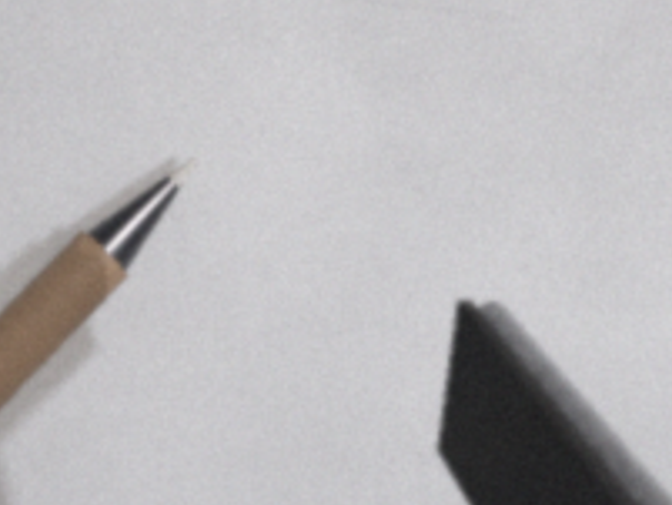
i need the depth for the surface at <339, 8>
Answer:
It's 247 mm away.
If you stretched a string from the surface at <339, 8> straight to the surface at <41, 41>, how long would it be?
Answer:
Around 66 mm.
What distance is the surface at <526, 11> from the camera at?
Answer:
I'd say 255 mm.
